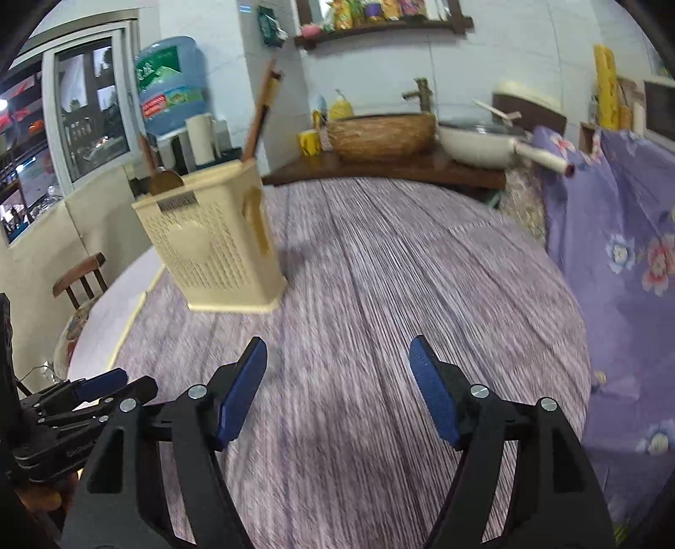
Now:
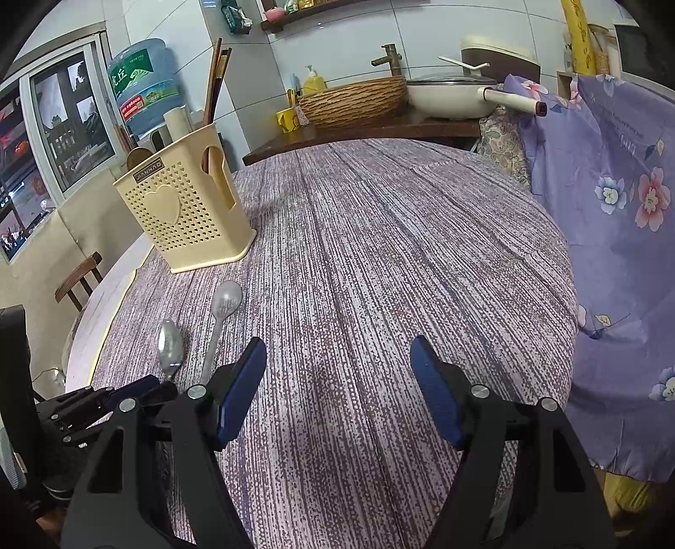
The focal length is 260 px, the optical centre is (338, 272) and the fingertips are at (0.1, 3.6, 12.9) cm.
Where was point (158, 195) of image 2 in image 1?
[185, 231]
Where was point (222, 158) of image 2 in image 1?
[260, 201]
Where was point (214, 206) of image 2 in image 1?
[249, 253]
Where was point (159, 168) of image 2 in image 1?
[190, 203]
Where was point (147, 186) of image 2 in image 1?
[173, 219]
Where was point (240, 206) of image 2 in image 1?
[274, 253]
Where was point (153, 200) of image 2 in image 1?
[179, 235]
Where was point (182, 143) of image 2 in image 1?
[224, 184]
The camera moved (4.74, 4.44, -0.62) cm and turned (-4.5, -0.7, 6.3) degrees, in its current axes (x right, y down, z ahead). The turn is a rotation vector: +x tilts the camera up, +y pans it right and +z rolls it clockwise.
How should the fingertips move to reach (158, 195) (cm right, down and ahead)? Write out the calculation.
Same point in image 1: (185, 231)
Lens distortion: too large to triangulate
Depth: about 22.7 cm
Right of the camera: about -19.9 cm
Down from the camera: about -8.5 cm
From the fingertips = (right, down, depth) - fingertips = (-19.9, -8.5, 22.7) - (0.1, 3.6, 12.9) = (-20.0, -12.1, 9.8) cm
Is that point where the fingertips would close? no
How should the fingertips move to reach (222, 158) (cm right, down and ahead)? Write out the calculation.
Same point in image 1: (260, 201)
Lens distortion: too large to triangulate
Depth: about 25.4 cm
Right of the camera: about -13.2 cm
Down from the camera: about -12.9 cm
From the fingertips = (right, down, depth) - fingertips = (-13.2, -12.9, 25.4) - (0.1, 3.6, 12.9) = (-13.3, -16.5, 12.5) cm
Is that point where the fingertips would close? no
